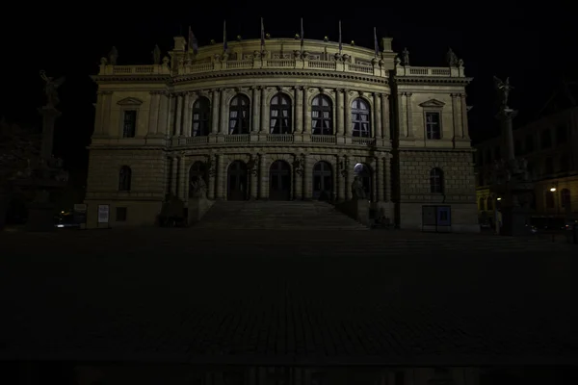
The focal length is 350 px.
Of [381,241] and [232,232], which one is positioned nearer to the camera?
[381,241]

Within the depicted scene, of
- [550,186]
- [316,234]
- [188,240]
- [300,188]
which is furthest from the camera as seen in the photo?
[550,186]

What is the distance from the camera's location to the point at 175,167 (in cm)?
3834

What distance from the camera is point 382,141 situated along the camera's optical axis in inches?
1524

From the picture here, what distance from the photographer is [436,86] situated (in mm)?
39156

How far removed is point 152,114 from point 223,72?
30.0ft

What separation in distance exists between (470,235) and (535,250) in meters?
5.88

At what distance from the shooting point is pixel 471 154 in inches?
1516

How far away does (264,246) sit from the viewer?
15.8m

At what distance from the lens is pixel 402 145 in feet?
126

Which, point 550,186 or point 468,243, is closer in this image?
point 468,243

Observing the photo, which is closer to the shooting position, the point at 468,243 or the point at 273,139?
the point at 468,243

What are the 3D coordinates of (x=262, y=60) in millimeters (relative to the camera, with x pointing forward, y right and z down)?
(37906, -2858, -14289)

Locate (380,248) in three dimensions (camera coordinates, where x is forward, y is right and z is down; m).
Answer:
(16.14, 4.23, 2.59)

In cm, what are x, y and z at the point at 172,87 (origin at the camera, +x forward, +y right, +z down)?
(4009, -1324, -1204)

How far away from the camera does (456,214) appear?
37625 millimetres

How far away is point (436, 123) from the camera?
39406mm

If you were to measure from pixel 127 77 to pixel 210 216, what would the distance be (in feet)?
69.5

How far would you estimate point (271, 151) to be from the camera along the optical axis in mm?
36625

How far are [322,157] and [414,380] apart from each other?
34.2 meters

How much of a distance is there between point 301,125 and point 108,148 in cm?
2114

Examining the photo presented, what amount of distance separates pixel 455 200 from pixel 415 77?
557 inches

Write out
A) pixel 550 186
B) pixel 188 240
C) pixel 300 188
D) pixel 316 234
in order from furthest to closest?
1. pixel 550 186
2. pixel 300 188
3. pixel 316 234
4. pixel 188 240
